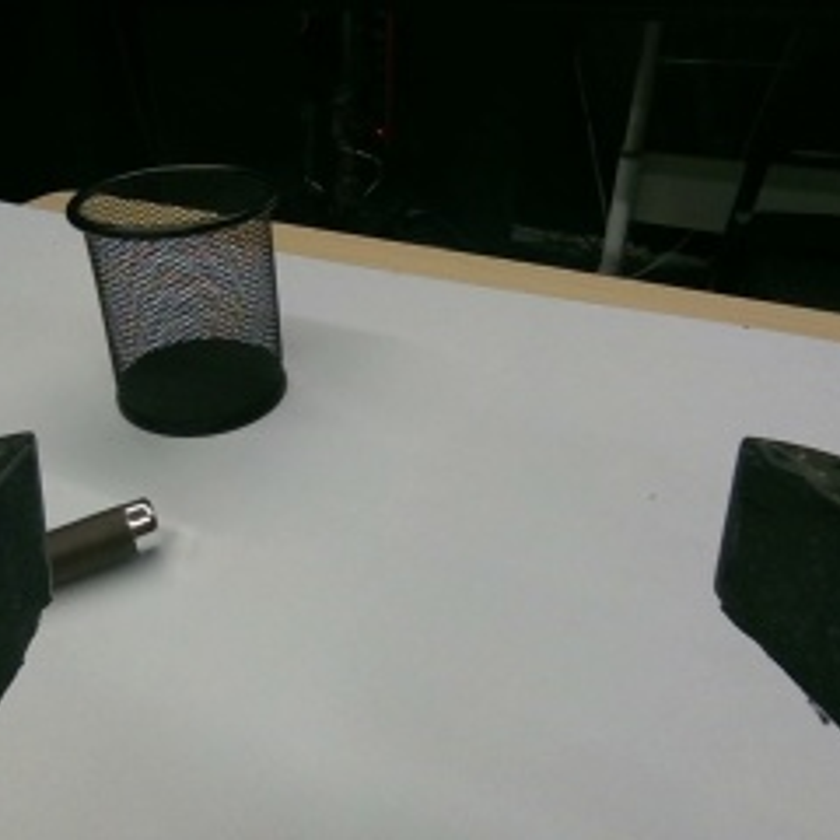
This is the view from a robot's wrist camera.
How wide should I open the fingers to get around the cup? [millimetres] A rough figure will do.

72mm

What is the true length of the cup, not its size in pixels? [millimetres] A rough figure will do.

125mm

